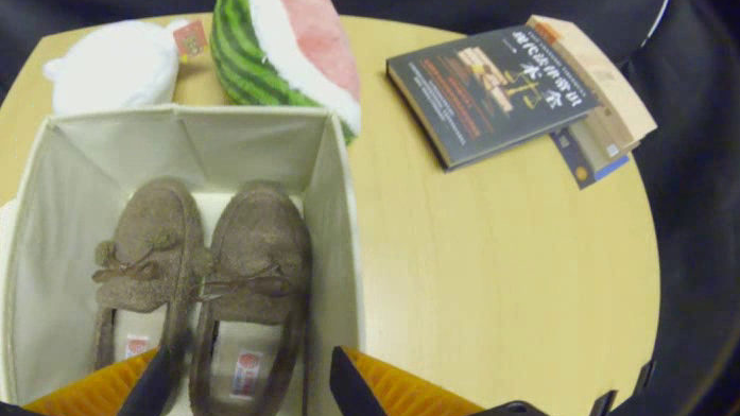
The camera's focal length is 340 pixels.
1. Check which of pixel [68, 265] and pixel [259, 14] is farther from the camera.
Pixel [259, 14].
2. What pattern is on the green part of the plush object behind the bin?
It has dark and light green stripes, like a watermelon rind.
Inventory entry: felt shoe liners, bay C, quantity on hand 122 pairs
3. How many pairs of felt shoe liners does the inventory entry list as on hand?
The entry lists 122 pairs on hand.
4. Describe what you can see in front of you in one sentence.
A pair of brown slip-on shoes sits in an open fabric bin on a pale wooden table, with plush items and some books further back and my gripper's orange fingers at the bottom edge.
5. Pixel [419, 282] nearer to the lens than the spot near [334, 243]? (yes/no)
No.
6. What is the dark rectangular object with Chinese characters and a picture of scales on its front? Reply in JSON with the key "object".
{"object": "book"}
